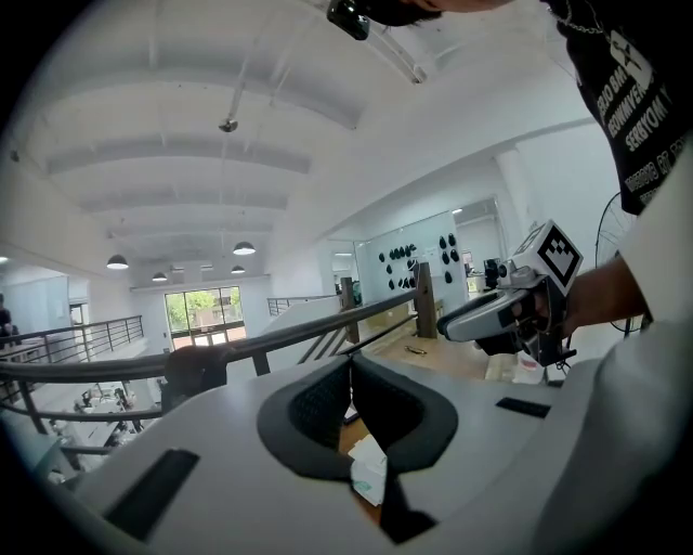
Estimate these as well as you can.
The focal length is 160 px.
Of the spot at <225, 231> and the spot at <313, 149>, the camera is closer to the spot at <313, 149>.
The spot at <406, 146> is at a depth of 1.50 metres.
In this photo, of the spot at <368, 202> and the spot at <211, 231>, the one closer to the camera is the spot at <368, 202>.
Looking at the spot at <371, 285> and the spot at <210, 173>, what sits nearer the lens is the spot at <210, 173>.
